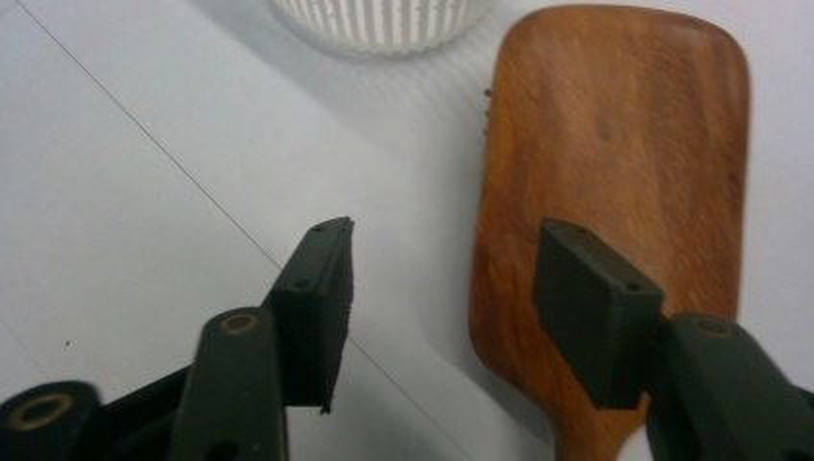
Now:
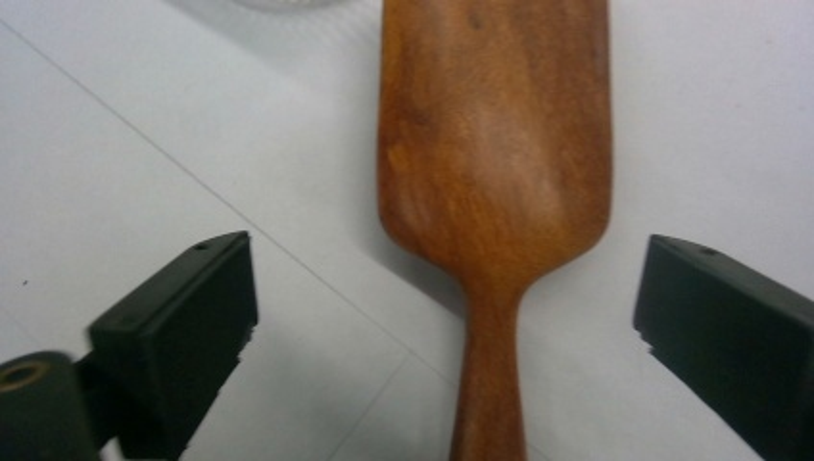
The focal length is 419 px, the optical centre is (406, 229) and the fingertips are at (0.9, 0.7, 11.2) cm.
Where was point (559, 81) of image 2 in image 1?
[693, 211]
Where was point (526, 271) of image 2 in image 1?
[635, 424]
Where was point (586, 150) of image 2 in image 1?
[715, 292]
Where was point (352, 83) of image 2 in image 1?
[433, 153]
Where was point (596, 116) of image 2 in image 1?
[728, 251]
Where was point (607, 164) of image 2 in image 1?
[734, 308]
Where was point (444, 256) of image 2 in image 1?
[544, 393]
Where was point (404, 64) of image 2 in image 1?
[515, 168]
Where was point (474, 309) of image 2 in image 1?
[570, 451]
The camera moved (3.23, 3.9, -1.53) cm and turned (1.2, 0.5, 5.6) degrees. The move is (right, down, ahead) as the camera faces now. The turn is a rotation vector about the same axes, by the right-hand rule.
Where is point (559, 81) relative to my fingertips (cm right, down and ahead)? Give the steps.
In image 1: (693, 211)
Lens distortion: small
With the camera's turn undone = (693, 211) rotated by (-1.2, -0.5, -5.6) degrees = (685, 192)
Shift in x = 685 − 559 = 126 px
Pixels from centre = 685 − 406 = 279 px
Depth = (focal length × move right − pixels from centre × move ahead) ÷ shift = (419 × 3.23 − 279 × (-1.53)) ÷ 126 = (1353.37 − (-426.87)) ÷ 126 = 1780.24 ÷ 126 = 14.1 cm
Right of the camera = (x − centre x) × depth ÷ focal length = (559 − 406) × 14.1 ÷ 419 = 5.1 cm
Down from the camera = (y − centre y) × depth ÷ focal length = (81 − 229) × 14.1 ÷ 419 = -5.0 cm
From the fingertips = (right, down, depth) − fingertips = (5.1, -5.0, 14.1) − (0.9, 0.7, 11.2) = (4.2, -5.7, 2.9) cm
Between the fingers? no
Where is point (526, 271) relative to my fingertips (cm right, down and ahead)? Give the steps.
In image 1: (635, 424)
Lens distortion: small
With the camera's turn undone = (635, 424) rotated by (-1.2, -0.5, -5.6) degrees = (651, 410)
Shift in y = 410 − 271 = 139 px
Pixels from centre = 410 − 229 = 181 px
Depth = (focal length × move down − pixels from centre × move ahead) ÷ shift = (419 × 3.9 − 181 × (-1.53)) ÷ 139 = (1634.1 − (-276.93)) ÷ 139 = 1911.03 ÷ 139 = 13.7 cm
Right of the camera = (x − centre x) × depth ÷ focal length = (526 − 406) × 13.7 ÷ 419 = 3.9 cm
Down from the camera = (y − centre y) × depth ÷ focal length = (271 − 229) × 13.7 ÷ 419 = 1.4 cm
From the fingertips = (right, down, depth) − fingertips = (3.9, 1.4, 13.7) − (0.9, 0.7, 11.2) = (3.0, 0.7, 2.5) cm
Between the fingers? no
